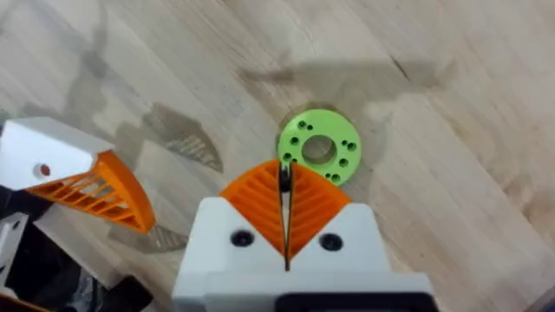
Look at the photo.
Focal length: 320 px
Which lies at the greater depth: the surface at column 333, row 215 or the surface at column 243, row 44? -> the surface at column 243, row 44
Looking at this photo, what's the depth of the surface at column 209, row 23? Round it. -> 13 in
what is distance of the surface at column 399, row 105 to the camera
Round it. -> 13 in
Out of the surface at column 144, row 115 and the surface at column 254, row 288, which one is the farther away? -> the surface at column 144, row 115
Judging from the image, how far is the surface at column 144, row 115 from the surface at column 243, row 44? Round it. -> 5 in
